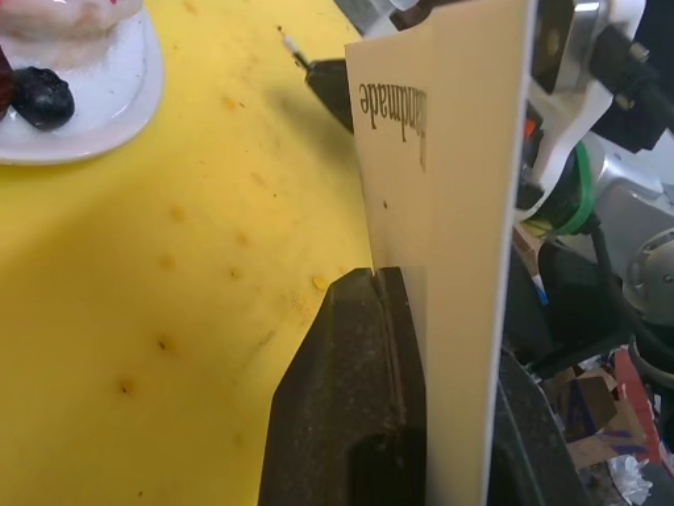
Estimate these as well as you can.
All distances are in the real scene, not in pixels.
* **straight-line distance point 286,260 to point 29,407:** 9.9 cm
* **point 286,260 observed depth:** 18.4 cm
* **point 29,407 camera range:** 9.8 cm
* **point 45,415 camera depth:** 10.0 cm
